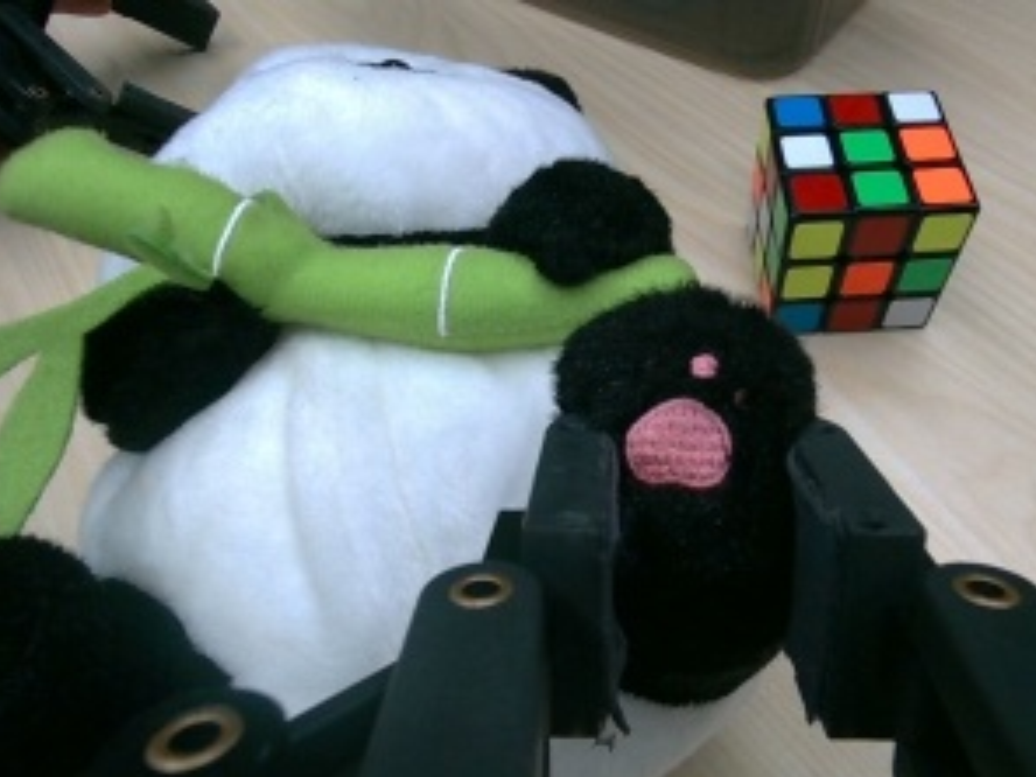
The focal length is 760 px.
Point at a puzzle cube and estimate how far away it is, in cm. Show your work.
Location: (866, 197)
Edges: (866, 92), (866, 327)
Span in the image = 327 - 92 = 235 px
Physical span ≈ 7.5 cm
Depth = focal length * physical span / span in the image = 760 * 7.5 / 235 = 24.3 cm
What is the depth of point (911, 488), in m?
0.234
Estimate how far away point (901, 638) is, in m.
0.076
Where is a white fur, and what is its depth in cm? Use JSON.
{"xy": [323, 491], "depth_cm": 11.4}
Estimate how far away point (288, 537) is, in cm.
11.5
